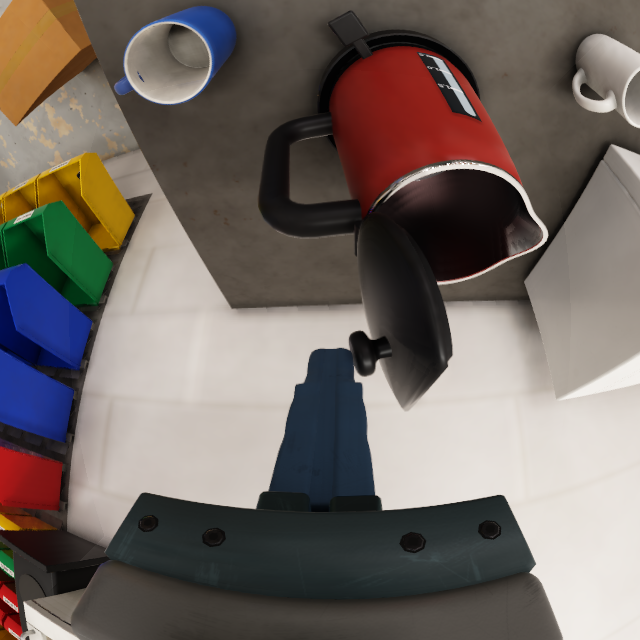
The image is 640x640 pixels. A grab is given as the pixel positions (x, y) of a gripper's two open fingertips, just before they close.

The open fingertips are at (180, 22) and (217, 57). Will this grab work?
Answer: No

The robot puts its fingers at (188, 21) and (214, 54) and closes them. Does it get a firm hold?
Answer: No

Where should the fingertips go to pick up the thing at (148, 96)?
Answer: [[176, 8], [225, 67]]

